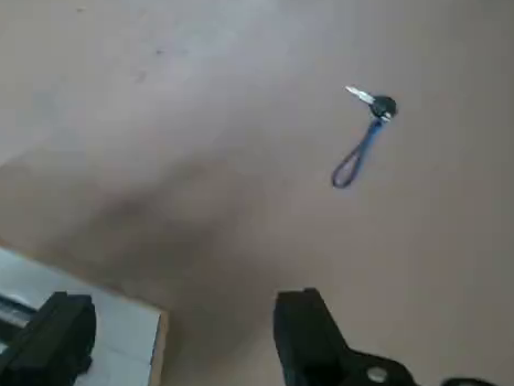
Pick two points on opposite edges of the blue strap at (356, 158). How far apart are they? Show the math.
True size ≈ 10.0 cm
Edge pixels: (335, 187), (383, 122)
Size in pixels = √((383 − 335)² + (187 − 122)²) = 81 px
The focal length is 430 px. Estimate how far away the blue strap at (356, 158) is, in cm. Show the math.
Depth = focal length × true size / size in pixels = 430 × 10.0 / 81 = 53.1 cm
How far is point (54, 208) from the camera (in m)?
0.541
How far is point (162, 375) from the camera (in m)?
0.595
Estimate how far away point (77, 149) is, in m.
0.526
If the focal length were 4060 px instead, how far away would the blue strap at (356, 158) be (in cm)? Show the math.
Depth = focal length × true size / size in pixels = 4060 × 10.0 / 81 = 501.2 cm
